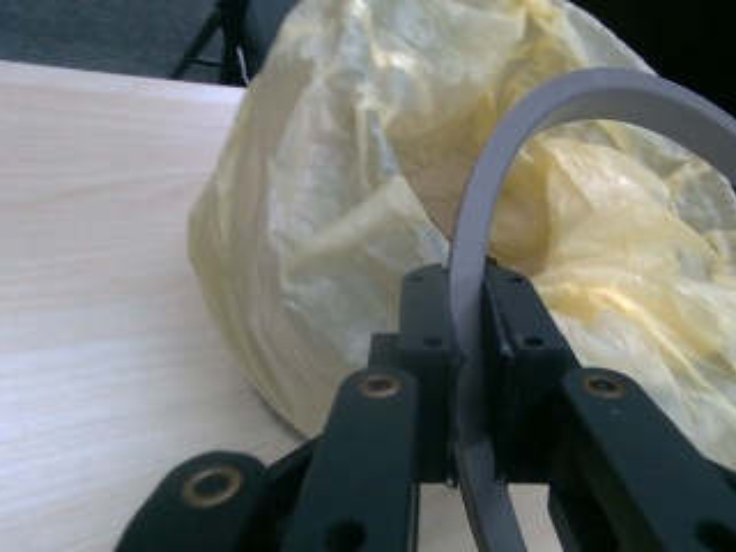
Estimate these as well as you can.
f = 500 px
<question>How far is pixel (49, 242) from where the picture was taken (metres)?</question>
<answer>Roughly 0.341 metres.</answer>
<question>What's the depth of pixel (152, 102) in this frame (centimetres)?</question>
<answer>Pixel (152, 102) sits about 41.9 centimetres away.</answer>
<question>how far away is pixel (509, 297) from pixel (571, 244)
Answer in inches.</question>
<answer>Somewhere around 5.5 inches.</answer>
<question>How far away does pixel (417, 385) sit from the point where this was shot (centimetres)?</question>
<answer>7.1 centimetres or so.</answer>
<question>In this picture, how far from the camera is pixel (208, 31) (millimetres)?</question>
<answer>Pixel (208, 31) sits about 905 millimetres away.</answer>
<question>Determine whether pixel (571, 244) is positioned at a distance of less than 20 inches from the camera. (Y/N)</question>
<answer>Y</answer>
